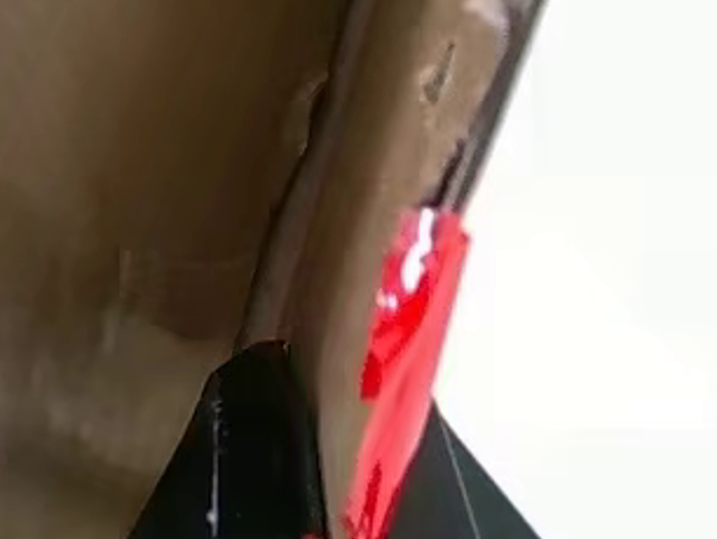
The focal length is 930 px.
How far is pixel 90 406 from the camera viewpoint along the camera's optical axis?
9.2 cm

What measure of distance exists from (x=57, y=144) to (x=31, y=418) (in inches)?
1.13

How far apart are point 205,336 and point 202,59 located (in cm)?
3.2

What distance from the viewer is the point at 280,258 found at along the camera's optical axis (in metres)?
0.10

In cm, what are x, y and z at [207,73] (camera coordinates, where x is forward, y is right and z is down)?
(8.5, -1.4, -1.8)

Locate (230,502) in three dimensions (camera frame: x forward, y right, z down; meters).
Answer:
(0.068, -0.010, 0.017)

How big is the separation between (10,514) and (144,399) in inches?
0.71

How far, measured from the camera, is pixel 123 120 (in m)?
0.08

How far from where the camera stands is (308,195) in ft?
0.32

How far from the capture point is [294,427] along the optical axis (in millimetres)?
78

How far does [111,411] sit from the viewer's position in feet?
0.31

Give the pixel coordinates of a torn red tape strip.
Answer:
(408, 324)

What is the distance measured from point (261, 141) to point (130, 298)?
0.02 m

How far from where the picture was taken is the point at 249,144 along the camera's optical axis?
9.3 centimetres

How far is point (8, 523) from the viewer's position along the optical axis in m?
0.09
